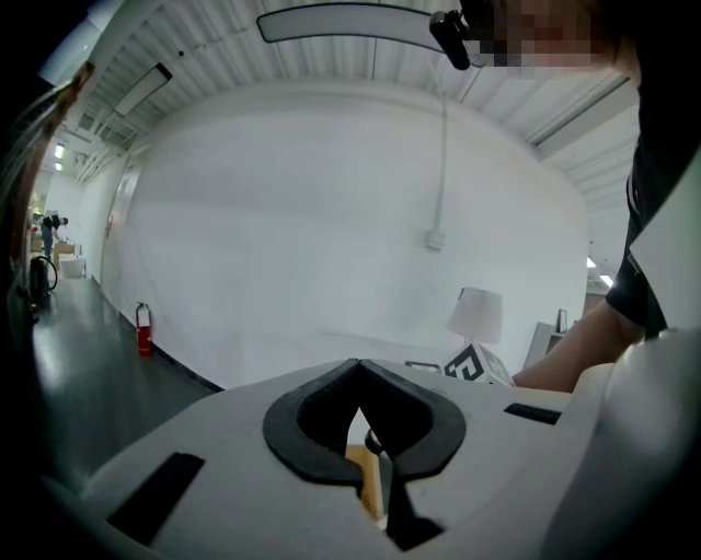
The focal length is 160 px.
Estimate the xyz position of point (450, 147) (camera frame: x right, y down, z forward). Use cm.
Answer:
(61.5, -84.6, 80.8)

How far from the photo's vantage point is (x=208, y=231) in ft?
2.787

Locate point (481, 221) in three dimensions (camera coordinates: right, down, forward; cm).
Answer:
(75.0, -33.9, 81.4)

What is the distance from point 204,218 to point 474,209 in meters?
1.717

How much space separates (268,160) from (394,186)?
2.579 feet

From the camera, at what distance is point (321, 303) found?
0.840 m

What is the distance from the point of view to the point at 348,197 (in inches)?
32.60

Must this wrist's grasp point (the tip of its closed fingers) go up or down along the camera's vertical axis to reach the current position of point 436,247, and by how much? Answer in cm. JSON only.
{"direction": "up", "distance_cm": 21.3}

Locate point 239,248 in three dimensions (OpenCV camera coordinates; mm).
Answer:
(-671, -174, 846)

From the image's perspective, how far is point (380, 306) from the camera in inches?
32.86

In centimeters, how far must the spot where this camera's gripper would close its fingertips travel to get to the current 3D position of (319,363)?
48.2

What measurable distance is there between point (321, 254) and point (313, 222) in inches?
6.94

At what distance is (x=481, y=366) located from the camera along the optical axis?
0.137 m

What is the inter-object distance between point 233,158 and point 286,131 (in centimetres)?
40.6

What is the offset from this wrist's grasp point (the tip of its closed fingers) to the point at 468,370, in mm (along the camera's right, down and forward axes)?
(118, 49, 39)

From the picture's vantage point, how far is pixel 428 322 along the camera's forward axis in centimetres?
83.2

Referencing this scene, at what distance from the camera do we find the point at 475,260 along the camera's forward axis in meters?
0.820

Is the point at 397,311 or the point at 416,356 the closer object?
the point at 416,356

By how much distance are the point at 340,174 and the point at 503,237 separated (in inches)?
41.52

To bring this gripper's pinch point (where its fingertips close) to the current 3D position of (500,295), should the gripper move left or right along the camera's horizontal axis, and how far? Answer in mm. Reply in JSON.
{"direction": "right", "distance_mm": 499}

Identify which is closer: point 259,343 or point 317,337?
point 317,337

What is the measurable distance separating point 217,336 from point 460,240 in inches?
62.44

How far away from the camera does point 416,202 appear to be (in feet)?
2.696

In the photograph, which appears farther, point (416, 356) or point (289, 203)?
point (289, 203)

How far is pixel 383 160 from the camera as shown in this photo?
0.820 m
